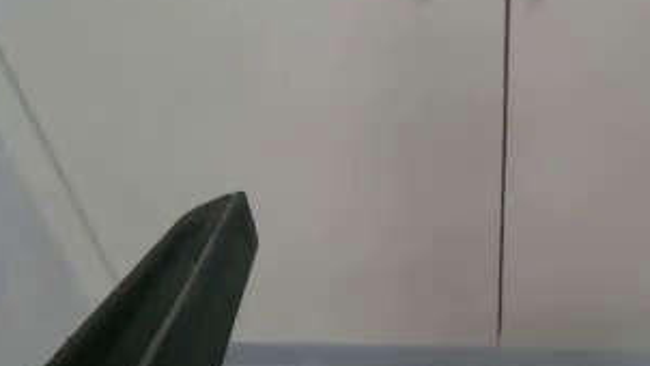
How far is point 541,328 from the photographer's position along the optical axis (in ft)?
2.276

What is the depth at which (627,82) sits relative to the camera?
0.511 meters

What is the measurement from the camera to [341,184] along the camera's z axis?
0.625m

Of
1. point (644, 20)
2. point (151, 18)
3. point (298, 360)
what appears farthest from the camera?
point (298, 360)

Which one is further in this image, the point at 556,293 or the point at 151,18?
the point at 556,293

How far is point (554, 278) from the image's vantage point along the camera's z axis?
649 mm

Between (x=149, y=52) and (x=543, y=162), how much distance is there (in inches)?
12.74

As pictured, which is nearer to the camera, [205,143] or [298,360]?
[205,143]

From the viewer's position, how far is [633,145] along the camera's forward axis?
543 mm

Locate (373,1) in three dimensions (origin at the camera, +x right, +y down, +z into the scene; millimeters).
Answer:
(37, -130, 513)

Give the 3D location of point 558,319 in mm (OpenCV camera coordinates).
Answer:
(239, 139, 681)

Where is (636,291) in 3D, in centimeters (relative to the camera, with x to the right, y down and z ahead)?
(30.5, 10.6, 64.2)

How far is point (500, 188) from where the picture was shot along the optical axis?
1.948 ft

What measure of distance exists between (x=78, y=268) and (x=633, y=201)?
552mm

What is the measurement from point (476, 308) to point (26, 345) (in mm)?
425

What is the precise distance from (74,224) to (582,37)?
501 mm

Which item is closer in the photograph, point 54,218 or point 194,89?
point 194,89

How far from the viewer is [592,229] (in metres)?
0.604

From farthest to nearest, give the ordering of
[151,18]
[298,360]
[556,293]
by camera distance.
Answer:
[298,360] → [556,293] → [151,18]

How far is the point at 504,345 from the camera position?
71.7 cm

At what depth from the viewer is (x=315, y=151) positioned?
0.609m

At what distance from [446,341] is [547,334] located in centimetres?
10.8

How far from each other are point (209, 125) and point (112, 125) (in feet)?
0.276
